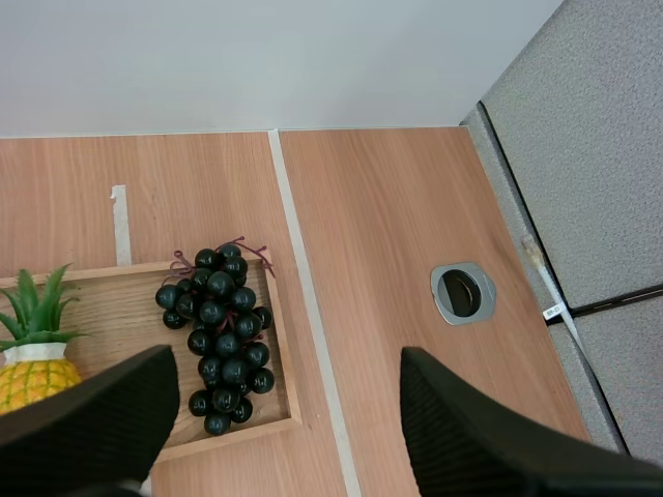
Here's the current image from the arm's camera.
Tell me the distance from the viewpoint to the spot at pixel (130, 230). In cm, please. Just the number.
38.0
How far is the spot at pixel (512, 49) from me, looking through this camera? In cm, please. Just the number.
43.3
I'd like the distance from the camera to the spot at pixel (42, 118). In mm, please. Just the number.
370
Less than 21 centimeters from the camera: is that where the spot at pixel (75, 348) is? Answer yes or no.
No.
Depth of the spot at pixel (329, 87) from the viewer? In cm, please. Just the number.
42.2
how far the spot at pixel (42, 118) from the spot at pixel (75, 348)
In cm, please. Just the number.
21.7
